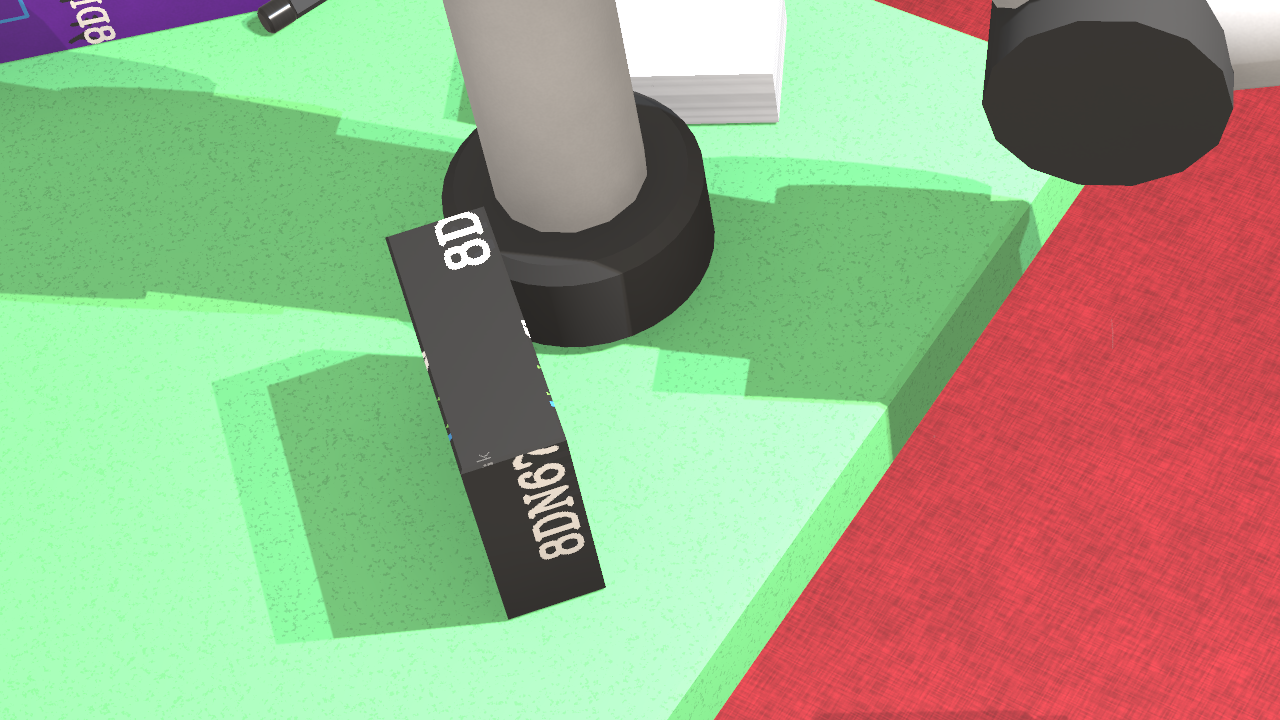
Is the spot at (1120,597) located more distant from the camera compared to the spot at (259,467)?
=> Yes
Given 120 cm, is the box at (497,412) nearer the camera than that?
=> Yes
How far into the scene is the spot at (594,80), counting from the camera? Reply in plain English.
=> I'd estimate 65.2 cm.
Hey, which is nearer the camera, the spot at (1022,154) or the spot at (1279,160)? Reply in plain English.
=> The spot at (1022,154) is the nearer one.
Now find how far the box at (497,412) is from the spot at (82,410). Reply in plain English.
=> 16.2 cm
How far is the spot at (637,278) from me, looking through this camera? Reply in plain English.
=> Around 68.9 cm.
